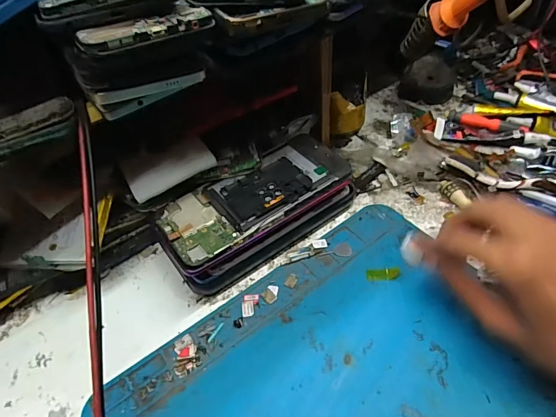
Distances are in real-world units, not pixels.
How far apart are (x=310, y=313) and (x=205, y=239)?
9.9 centimetres

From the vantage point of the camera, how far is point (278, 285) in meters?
0.320

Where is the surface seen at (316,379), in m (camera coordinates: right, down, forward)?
(0.026, 0.117, 0.268)

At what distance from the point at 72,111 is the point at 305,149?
188 millimetres

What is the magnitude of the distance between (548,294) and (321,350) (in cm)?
14.7

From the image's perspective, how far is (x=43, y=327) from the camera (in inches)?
12.39

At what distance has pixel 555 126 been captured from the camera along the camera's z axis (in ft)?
1.378

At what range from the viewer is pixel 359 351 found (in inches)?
10.97

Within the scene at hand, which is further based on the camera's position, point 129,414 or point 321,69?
point 321,69

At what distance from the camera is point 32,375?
0.291m

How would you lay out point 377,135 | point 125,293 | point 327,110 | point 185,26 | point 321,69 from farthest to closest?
point 377,135
point 327,110
point 321,69
point 125,293
point 185,26

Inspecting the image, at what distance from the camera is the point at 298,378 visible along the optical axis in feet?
0.882

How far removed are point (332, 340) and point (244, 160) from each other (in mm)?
165

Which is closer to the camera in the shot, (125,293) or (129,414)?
(129,414)

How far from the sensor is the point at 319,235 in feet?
1.162

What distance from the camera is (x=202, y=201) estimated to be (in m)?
0.320

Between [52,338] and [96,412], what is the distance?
0.119m

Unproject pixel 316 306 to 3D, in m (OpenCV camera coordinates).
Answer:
(0.030, 0.077, 0.305)

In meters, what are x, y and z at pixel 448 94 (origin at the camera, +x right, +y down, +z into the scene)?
(0.212, -0.142, 0.486)

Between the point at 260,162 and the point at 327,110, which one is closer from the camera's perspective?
the point at 260,162

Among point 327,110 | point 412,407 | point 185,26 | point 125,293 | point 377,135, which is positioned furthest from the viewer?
point 377,135

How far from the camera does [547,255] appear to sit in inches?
7.92

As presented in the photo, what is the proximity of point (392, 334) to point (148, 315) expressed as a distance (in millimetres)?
190
